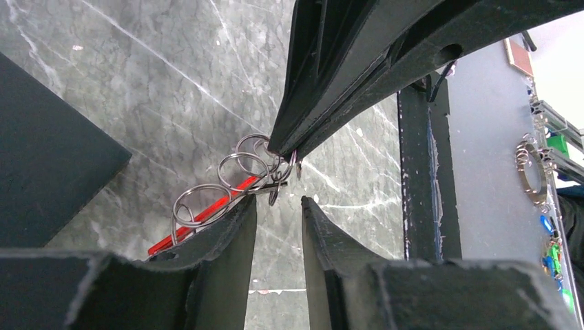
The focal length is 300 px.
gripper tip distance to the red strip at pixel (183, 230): 10.2 centimetres
